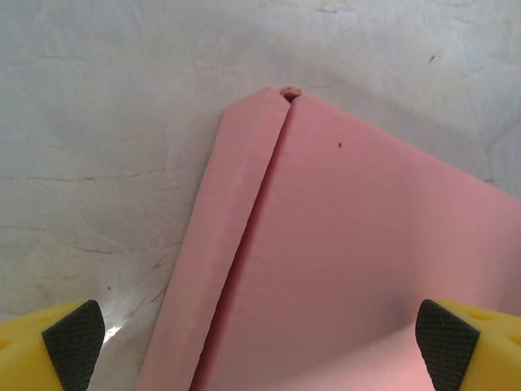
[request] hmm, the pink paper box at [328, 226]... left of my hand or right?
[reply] right
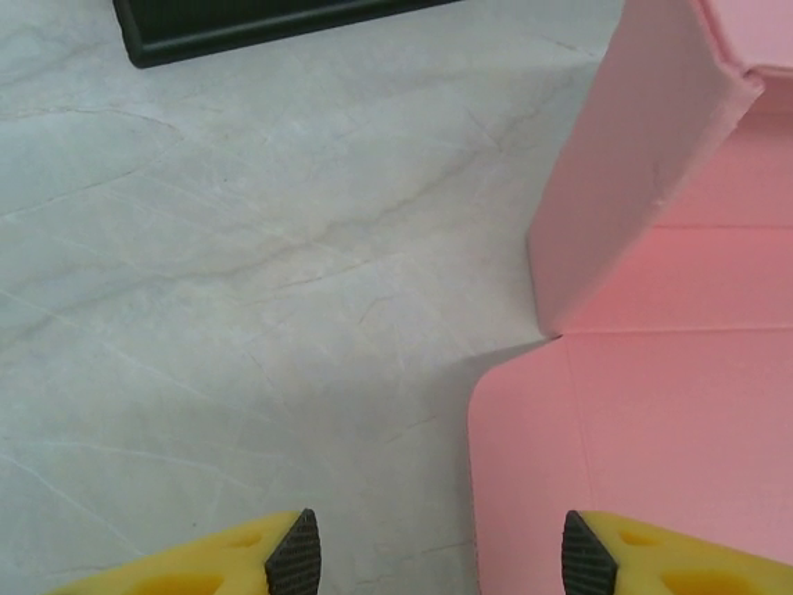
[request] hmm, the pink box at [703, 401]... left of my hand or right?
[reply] right
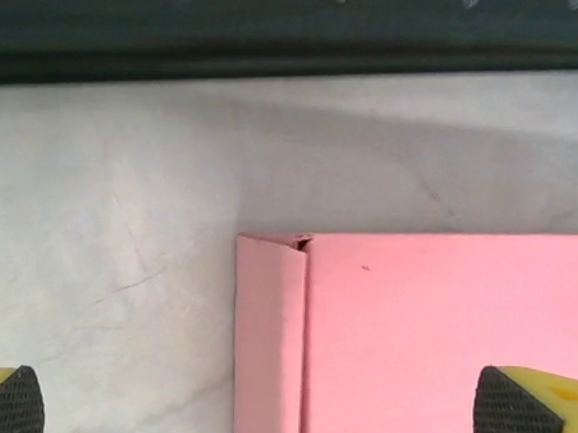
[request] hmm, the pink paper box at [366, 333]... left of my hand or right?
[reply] right
